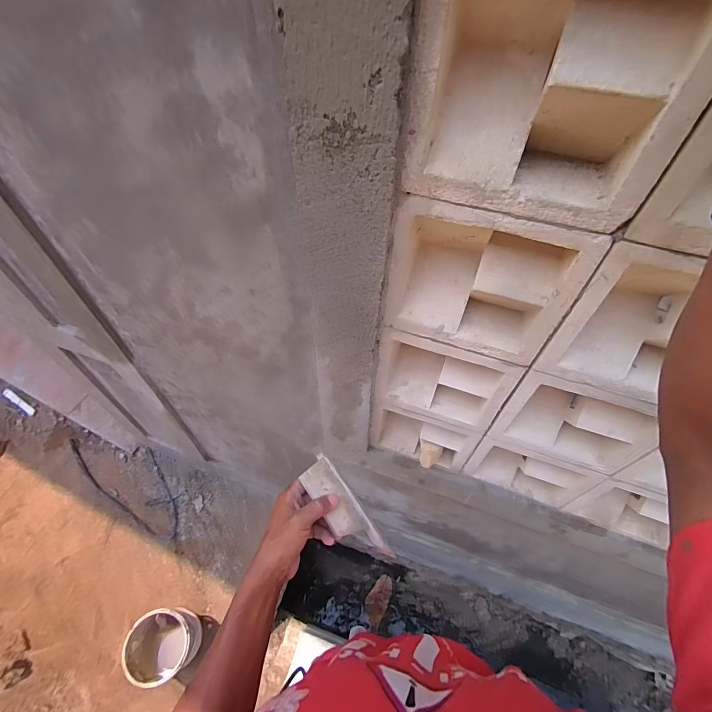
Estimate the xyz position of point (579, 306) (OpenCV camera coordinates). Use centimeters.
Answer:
(23.2, -5.2, 40.1)

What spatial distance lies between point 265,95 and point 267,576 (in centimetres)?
49.6

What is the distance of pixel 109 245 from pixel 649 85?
677mm

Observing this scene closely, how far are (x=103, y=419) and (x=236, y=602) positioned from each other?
1416 mm

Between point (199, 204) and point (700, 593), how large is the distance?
0.57 meters

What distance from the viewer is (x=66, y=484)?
55.34 inches

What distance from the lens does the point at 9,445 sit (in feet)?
4.94

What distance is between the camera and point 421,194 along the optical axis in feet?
1.21

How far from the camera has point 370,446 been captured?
838 millimetres

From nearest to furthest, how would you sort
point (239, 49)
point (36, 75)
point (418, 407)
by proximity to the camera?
point (239, 49) → point (36, 75) → point (418, 407)

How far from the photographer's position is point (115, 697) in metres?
1.10

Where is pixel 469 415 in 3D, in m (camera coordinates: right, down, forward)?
(0.195, 0.103, 0.666)

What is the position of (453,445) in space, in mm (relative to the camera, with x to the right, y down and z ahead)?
(184, 169, 725)

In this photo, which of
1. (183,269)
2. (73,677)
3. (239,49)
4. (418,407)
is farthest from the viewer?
(73,677)

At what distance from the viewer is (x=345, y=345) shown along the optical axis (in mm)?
571

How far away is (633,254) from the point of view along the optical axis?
0.34 meters

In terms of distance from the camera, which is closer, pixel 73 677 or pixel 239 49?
pixel 239 49

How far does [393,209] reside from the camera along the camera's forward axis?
1.283 feet

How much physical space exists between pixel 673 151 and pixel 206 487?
1.57 m

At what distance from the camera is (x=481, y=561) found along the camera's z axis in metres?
1.21

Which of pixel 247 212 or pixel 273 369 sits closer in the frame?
pixel 247 212

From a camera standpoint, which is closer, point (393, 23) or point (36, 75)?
point (393, 23)

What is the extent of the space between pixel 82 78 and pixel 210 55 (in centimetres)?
16.6
